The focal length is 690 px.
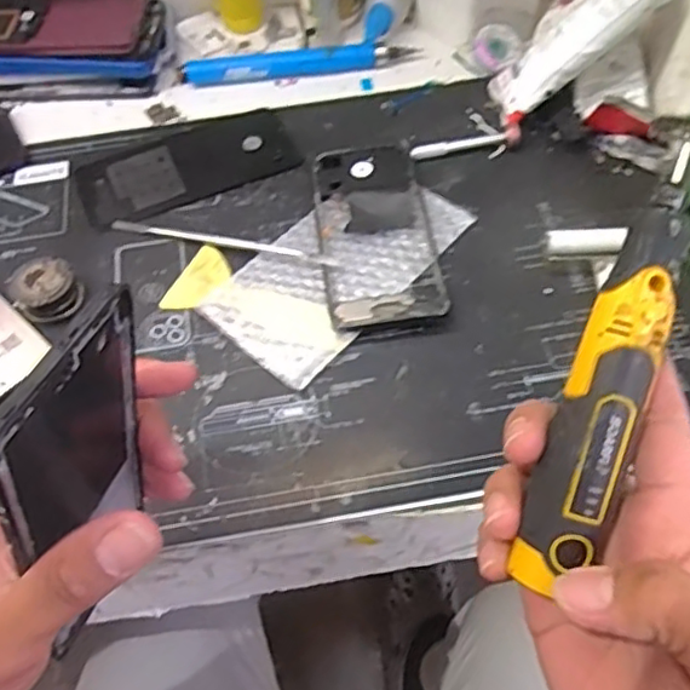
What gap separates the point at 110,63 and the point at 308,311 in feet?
0.972

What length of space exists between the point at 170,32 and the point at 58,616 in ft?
1.696

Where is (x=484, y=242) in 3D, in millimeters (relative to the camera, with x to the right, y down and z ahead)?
(95, -69, 474)

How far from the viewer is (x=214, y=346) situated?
1.429 feet

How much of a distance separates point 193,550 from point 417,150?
31.7cm

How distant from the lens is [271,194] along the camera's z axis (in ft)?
1.661

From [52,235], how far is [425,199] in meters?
0.264

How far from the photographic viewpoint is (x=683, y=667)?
0.667 ft

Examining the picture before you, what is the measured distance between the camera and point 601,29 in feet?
1.561

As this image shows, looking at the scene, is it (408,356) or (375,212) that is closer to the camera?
(408,356)

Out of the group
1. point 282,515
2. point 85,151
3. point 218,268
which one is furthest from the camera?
point 85,151

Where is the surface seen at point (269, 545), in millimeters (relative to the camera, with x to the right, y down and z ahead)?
(-43, 113, 391)

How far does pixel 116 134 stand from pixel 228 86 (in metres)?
0.099

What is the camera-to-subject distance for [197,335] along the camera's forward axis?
0.441 meters

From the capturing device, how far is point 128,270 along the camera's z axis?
47.4 cm

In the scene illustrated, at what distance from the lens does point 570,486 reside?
229 mm

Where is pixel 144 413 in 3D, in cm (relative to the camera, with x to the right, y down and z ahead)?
(-8.1, 2.8, 27.9)

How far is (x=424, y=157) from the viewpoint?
51.0 centimetres

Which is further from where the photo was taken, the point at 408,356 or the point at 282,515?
the point at 408,356

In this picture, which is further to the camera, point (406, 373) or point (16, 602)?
point (406, 373)

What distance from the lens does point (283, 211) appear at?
1.631 ft

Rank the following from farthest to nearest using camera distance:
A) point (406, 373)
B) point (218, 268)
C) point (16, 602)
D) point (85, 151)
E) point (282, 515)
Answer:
1. point (85, 151)
2. point (218, 268)
3. point (406, 373)
4. point (282, 515)
5. point (16, 602)

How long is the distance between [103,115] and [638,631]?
531 millimetres
